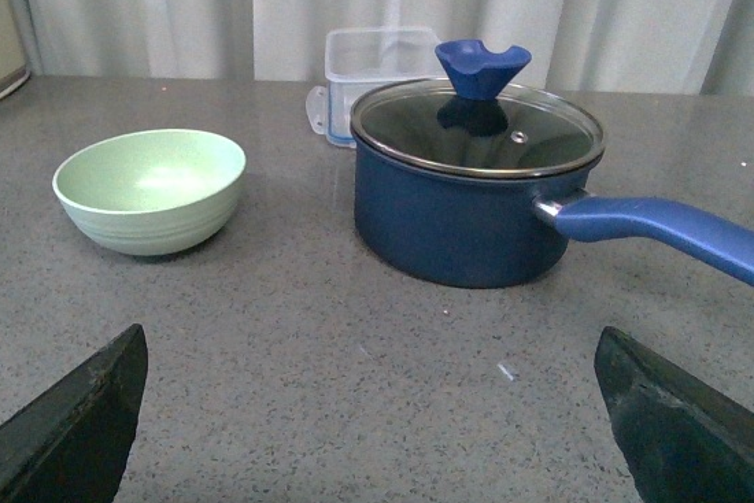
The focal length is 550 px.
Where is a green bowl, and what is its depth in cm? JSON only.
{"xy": [146, 191], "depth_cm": 44.7}
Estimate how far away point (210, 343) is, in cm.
32.1
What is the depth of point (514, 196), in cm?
31.8
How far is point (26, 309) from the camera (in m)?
0.346
